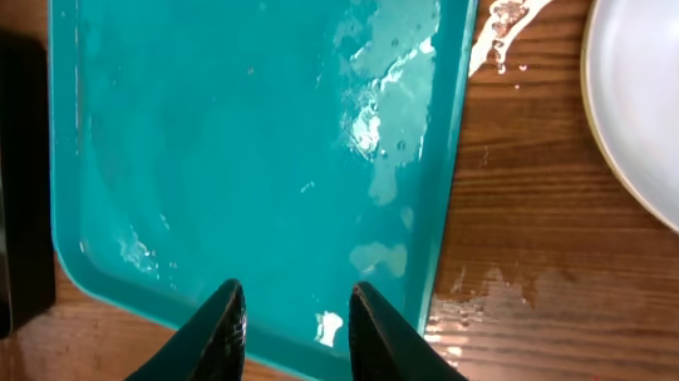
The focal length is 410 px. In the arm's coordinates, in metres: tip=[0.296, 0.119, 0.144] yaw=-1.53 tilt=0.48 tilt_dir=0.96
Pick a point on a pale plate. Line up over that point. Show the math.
Pale plate: at (657, 79)
Spot straight below the gripper: (397, 181)
Gap right in the image ≈ 0.110 m
Gap up in the image ≈ 0.057 m
Image right, in the arm's axes = (cos(yaw), sin(yaw)) = (cos(-1.53), sin(-1.53)) = (0.041, -0.999)
Image up, in the arm's axes = (-sin(yaw), cos(yaw)) = (0.999, 0.041)
Move = gap right · image right + gap up · image up = 0.110 · (0.041, -0.999) + 0.057 · (0.999, 0.041) = (0.061, -0.108) m
New position = tip + move = (0.296, 0.119) + (0.061, -0.108) = (0.357, 0.011) m
Length of the move = √(0.061² + (-0.108)²) = 0.124 m
Already lined up (within 0.02 m)? 0.124 ≥ 0.02, so no
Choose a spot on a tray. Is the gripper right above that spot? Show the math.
Tray: at (261, 93)
Spot straight below the gripper: (397, 181)
Gap right in the image ≈ -0.088 m
Gap up in the image ≈ 0.050 m
Image right, in the arm's axes = (cos(yaw), sin(yaw)) = (cos(-1.53), sin(-1.53)) = (0.041, -0.999)
Image up, in the arm's axes = (-sin(yaw), cos(yaw)) = (0.999, 0.041)
Move = gap right · image right + gap up · image up = -0.088 · (0.041, -0.999) + 0.050 · (0.999, 0.041) = (0.046, 0.090) m
New position = tip + move = (0.296, 0.119) + (0.046, 0.090) = (0.342, 0.209) m
Length of the move = √(0.046² + 0.090²) = 0.101 m
Lined up (within 0.02 m)? 0.101 ≥ 0.02, so no
